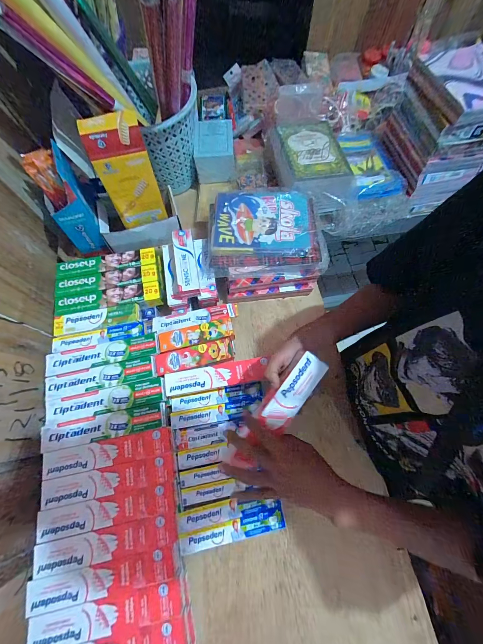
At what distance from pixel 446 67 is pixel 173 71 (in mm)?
605

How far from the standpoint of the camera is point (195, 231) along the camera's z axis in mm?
727

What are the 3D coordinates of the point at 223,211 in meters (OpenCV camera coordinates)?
(-0.043, -0.256, 0.609)

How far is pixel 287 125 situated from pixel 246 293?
45.8 cm

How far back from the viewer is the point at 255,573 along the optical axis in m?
0.473

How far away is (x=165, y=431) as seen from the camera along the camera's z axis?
19.41 inches

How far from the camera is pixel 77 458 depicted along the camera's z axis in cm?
47.1

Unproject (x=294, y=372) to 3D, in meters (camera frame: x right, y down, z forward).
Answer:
(0.084, 0.079, 0.412)

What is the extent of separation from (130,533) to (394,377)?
0.482 m

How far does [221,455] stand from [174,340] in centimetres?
25.0

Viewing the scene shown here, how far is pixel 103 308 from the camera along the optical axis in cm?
57.4

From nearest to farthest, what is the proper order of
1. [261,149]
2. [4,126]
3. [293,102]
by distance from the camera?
[4,126], [293,102], [261,149]

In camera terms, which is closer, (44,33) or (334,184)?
(44,33)

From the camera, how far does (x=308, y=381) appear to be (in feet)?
1.358

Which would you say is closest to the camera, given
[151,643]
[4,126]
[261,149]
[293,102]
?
[151,643]

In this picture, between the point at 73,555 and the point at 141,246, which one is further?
the point at 141,246

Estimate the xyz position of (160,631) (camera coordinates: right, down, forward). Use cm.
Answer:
(-12.1, 46.2, 39.2)

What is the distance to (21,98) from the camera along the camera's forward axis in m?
0.651

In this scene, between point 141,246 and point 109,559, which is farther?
point 141,246

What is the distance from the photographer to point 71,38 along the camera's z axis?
448 mm

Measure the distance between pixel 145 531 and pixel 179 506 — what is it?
6.7 cm

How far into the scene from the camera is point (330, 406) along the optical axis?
0.571m

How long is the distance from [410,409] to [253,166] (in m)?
0.705
